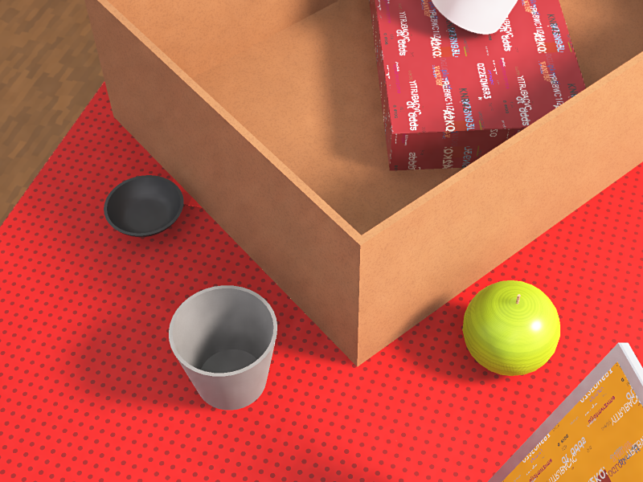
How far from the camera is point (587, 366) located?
0.851m

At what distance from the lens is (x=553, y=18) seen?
105.2cm

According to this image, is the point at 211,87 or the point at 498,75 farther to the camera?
the point at 211,87

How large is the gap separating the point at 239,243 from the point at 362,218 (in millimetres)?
122

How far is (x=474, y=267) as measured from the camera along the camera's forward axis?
885 mm

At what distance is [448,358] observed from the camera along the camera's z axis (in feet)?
2.814

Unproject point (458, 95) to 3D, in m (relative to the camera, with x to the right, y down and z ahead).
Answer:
(0.136, -0.145, 0.980)

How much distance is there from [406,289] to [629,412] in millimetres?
250

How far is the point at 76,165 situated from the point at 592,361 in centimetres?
53.8

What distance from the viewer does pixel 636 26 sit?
1.124 meters

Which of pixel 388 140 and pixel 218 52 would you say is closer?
pixel 388 140

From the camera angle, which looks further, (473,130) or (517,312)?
(473,130)

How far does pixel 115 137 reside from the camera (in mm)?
1031

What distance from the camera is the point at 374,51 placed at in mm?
1104

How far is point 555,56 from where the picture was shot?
101.4 cm

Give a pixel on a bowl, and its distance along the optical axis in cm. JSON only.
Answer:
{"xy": [143, 206], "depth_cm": 96.6}

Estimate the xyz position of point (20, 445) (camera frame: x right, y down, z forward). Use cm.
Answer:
(-24.7, 16.8, 81.2)

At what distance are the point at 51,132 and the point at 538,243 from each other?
157.9 cm
